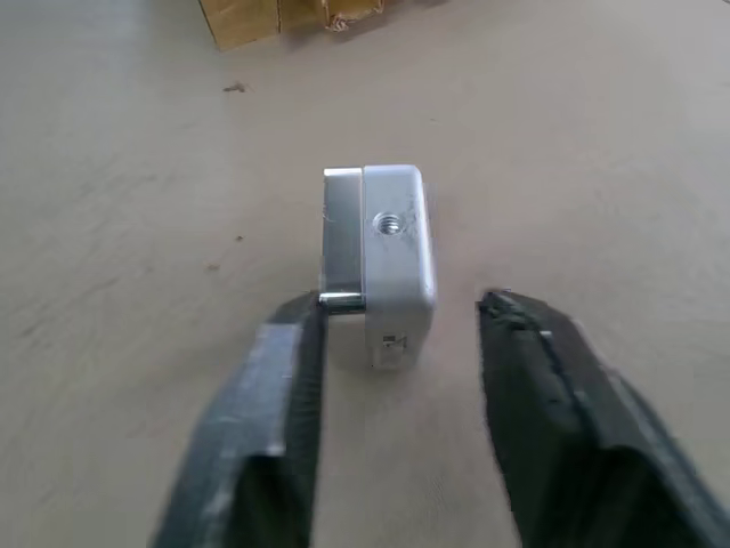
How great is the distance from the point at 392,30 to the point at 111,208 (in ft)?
0.451

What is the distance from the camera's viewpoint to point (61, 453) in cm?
11.0

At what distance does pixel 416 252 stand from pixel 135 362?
3.25 inches

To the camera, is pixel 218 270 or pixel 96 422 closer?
pixel 96 422

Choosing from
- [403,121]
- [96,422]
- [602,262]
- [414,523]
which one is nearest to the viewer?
[414,523]

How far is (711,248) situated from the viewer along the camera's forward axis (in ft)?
0.447

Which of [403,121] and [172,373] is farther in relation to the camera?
[403,121]

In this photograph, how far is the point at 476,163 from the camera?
157 millimetres

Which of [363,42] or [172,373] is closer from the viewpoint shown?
[172,373]

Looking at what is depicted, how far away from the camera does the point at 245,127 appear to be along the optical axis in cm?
17.0

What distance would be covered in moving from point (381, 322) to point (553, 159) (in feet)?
0.324

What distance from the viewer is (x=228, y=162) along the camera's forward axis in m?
0.161

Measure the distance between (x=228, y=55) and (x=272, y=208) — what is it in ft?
0.294

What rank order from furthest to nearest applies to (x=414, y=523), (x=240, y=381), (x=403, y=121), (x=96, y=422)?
(x=403, y=121) > (x=96, y=422) > (x=414, y=523) > (x=240, y=381)

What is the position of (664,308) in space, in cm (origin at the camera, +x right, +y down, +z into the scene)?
(8.6, 1.1, 12.6)

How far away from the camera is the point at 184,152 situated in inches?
6.46

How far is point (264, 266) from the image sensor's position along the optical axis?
13.7 cm

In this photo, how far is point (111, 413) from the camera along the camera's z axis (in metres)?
0.115

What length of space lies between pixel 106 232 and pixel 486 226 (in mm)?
123

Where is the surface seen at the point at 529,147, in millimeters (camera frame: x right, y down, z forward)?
(61, -44, 160)

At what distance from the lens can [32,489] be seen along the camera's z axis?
0.105 meters

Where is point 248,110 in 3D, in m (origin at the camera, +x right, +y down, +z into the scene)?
(-0.044, -0.063, 0.176)

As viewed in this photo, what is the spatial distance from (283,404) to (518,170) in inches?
4.93
